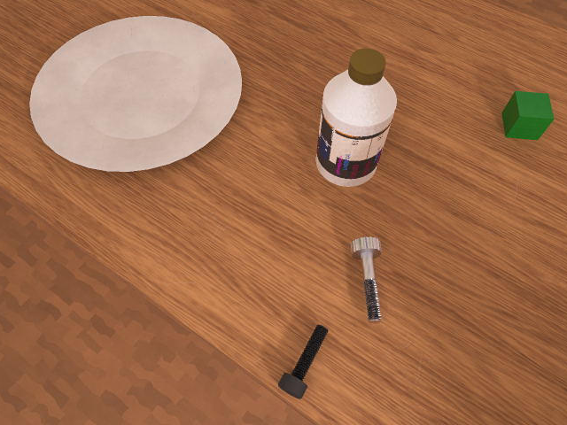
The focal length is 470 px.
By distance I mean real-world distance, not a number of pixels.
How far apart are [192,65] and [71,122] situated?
6.18 inches

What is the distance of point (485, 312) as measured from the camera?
17.10 inches

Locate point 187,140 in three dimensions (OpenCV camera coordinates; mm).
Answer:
(-105, -79, 513)

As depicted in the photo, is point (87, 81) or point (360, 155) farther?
point (87, 81)

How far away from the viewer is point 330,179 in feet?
1.636

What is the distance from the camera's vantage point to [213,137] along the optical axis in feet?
1.678

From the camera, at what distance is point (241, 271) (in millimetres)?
453

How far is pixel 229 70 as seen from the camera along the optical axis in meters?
0.563

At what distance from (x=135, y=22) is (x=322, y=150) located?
317 millimetres

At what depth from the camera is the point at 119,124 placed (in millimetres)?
533

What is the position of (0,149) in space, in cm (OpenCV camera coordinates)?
(-31.1, -7.0, 52.0)

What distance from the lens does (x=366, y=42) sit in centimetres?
60.8

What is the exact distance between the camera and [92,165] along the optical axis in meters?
0.493

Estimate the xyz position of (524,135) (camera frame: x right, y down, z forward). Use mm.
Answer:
(272, -87, 529)

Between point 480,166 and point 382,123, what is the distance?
163 mm

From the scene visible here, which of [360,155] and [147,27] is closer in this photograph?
[360,155]

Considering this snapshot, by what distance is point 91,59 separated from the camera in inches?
22.71

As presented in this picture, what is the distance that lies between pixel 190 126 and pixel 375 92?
22.1 centimetres

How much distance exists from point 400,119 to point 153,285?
329mm

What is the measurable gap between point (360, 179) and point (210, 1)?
34.7 cm
